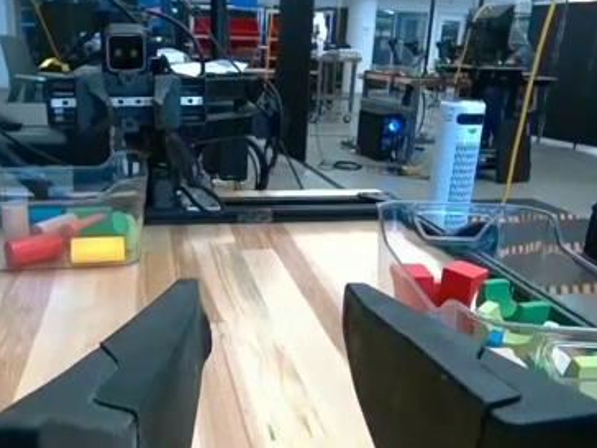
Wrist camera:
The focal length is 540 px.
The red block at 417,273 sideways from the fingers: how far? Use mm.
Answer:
Close to 168 mm right.
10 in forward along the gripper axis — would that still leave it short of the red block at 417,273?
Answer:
Yes.
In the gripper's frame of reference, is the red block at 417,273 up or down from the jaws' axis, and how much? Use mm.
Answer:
Go 172 mm down.
